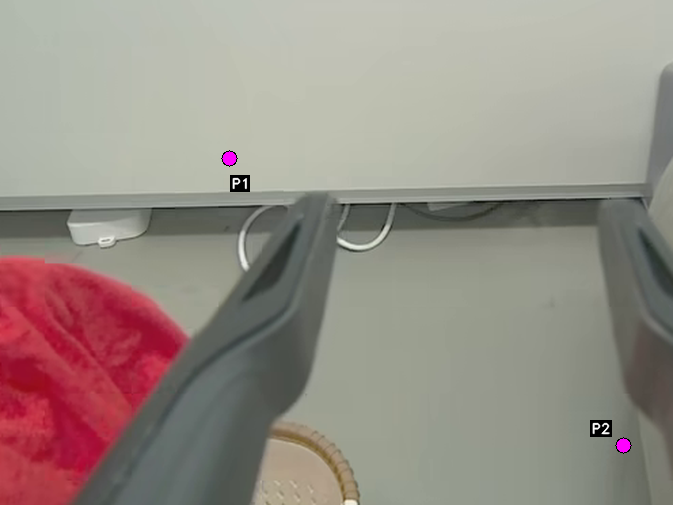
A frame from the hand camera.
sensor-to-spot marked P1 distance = 809 millimetres.
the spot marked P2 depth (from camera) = 580 millimetres.
